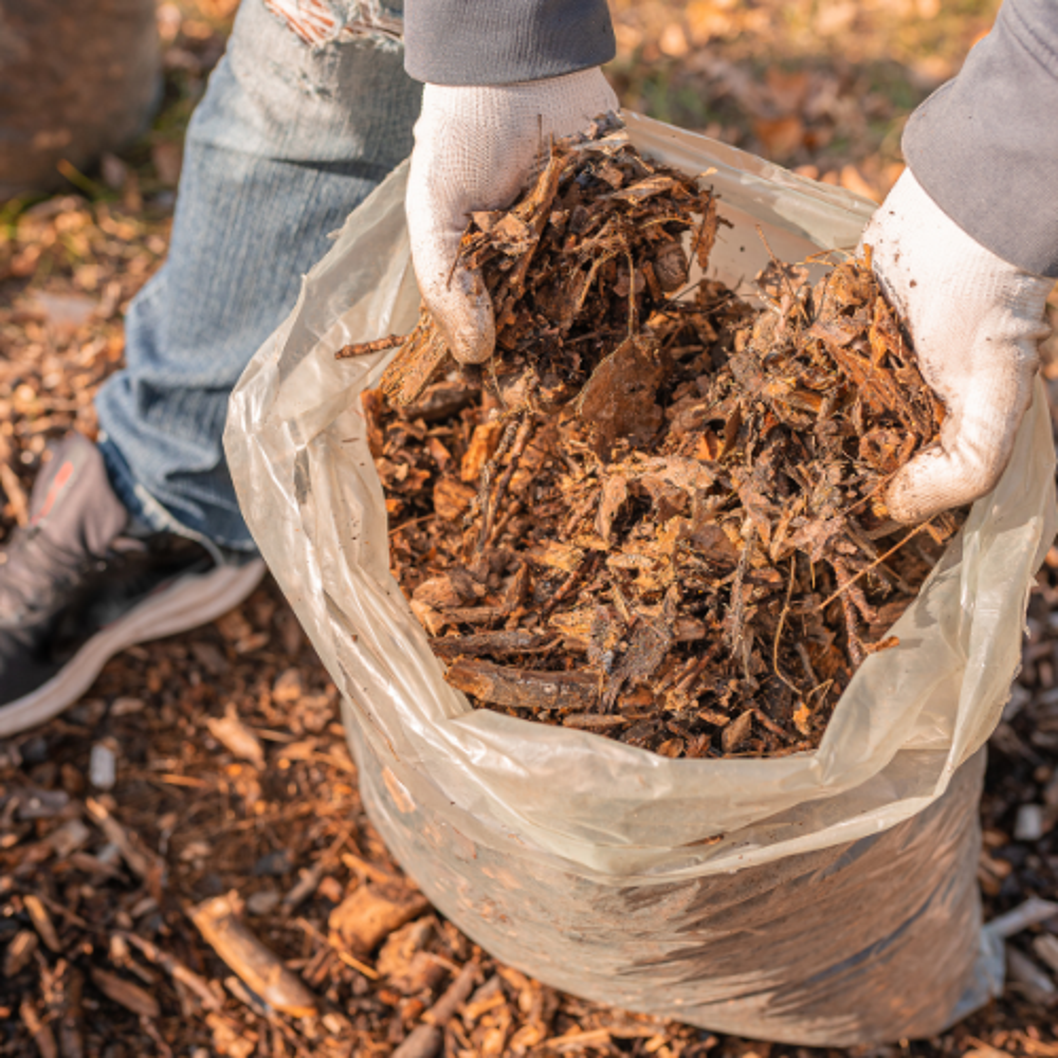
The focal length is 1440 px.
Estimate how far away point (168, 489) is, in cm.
103.8
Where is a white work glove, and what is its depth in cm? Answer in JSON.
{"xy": [481, 178], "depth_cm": 79.3}
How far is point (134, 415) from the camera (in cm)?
103.5
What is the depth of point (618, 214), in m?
0.785
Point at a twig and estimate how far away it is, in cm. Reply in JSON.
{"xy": [504, 479], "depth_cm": 85.8}
